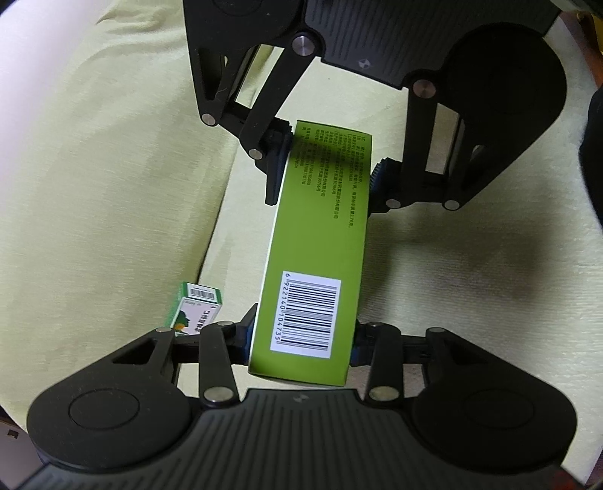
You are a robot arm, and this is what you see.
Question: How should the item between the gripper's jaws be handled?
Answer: Hold it with a light, steady grip so its thin sides aren't crushed.

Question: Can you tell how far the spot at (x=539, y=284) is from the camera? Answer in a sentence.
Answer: The distance from the camera to the spot at (x=539, y=284) comes out to 0.072 m.

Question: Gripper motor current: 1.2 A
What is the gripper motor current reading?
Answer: 1.2 A

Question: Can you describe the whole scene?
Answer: Two black grippers, one at the top and one at the bottom, meet around a tall green carton with printed text and a white barcode label. Behind them is a pale, cream-green fabric surface with a small white and green box resting on it.

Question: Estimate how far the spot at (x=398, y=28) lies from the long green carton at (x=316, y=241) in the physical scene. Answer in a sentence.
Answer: A string stretched from the long green carton at (x=316, y=241) to the spot at (x=398, y=28) would measure 0.076 m.

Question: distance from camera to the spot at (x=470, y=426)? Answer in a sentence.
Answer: The distance from the camera to the spot at (x=470, y=426) is 0.042 m.

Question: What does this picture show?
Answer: Black gripper jaws hold a long green carton with a barcode, with a smaller white and green box lying on pale fabric behind it.

